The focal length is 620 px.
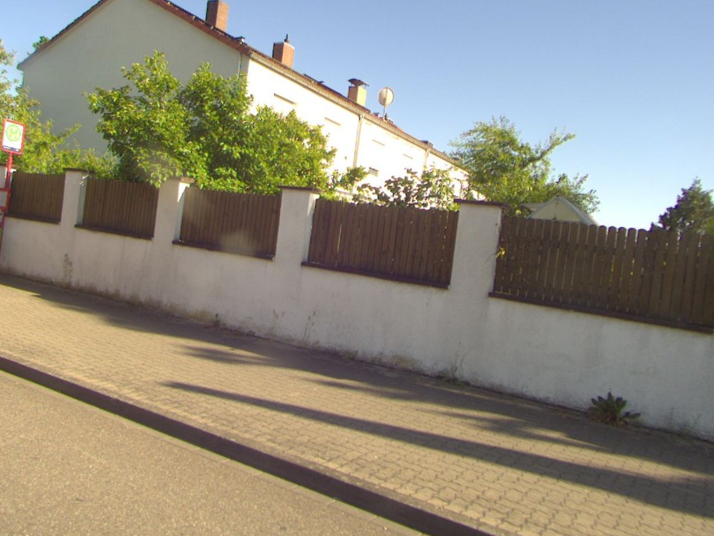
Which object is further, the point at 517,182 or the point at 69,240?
the point at 517,182

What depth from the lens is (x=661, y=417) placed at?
643 cm

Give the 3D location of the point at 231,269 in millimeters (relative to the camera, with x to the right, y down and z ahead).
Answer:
(-1911, 18, 9238)

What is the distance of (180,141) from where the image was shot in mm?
9790

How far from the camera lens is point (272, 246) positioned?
8.97m

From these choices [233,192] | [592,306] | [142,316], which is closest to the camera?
[592,306]

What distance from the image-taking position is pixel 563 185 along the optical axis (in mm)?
14918

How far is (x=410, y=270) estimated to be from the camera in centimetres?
790

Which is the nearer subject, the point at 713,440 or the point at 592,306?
the point at 713,440

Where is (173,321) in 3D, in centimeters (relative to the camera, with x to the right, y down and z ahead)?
(-285, 80, 942)

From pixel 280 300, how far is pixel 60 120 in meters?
14.6

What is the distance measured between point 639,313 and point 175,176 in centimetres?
693

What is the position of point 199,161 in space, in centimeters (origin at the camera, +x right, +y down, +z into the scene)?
(-271, -175, 1036)

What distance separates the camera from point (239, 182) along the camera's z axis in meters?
11.1

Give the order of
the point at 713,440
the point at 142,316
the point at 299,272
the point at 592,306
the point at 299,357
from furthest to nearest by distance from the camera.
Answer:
the point at 142,316 → the point at 299,272 → the point at 299,357 → the point at 592,306 → the point at 713,440

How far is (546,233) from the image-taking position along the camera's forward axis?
7.09 metres

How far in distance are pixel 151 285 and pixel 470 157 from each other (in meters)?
9.16

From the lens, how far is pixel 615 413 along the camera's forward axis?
21.4 feet

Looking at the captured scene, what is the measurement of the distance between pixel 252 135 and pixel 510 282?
5.55m

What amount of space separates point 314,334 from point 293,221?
154 cm

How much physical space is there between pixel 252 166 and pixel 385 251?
4.12m

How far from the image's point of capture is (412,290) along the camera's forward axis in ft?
25.4

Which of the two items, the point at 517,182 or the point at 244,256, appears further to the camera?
the point at 517,182
